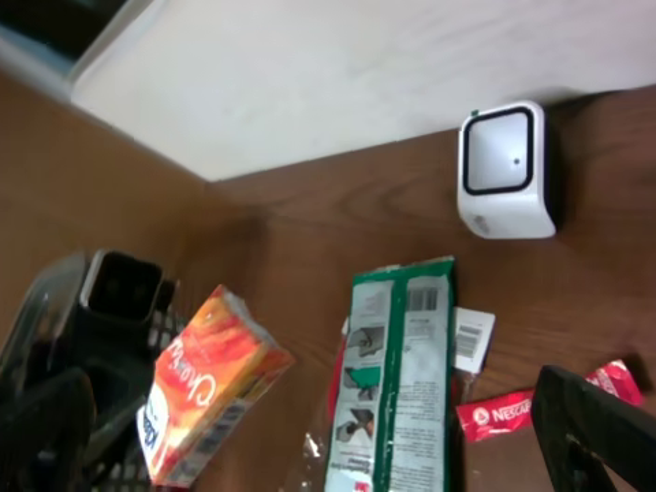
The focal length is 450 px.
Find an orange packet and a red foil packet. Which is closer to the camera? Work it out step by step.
Orange packet: at (222, 362), depth ≈ 18.3 cm
Red foil packet: at (492, 417), depth ≈ 41.2 cm
Comparison: 18.3 < 41.2
Answer: orange packet
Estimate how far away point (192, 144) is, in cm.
93.6
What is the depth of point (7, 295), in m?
0.842
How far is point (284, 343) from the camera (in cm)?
67.2
